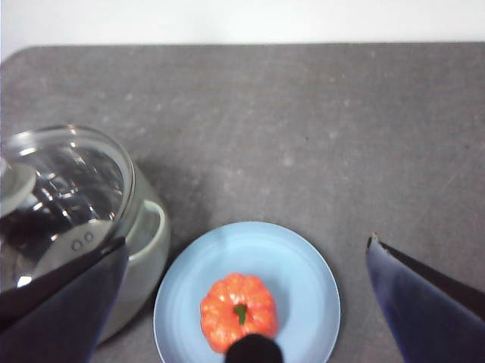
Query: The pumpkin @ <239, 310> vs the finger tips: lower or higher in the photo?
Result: In the photo, the pumpkin @ <239, 310> appears lower than the finger tips.
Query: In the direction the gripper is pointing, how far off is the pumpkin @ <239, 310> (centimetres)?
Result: Estimated 14.6 centimetres.
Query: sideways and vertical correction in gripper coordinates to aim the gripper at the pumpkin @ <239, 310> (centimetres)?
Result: Shift 0.9 centimetres left and 16.4 centimetres down.
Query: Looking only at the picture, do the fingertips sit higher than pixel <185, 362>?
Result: Yep.
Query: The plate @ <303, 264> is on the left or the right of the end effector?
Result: Pretty sure it's right.
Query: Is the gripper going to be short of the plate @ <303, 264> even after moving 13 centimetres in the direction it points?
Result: yep
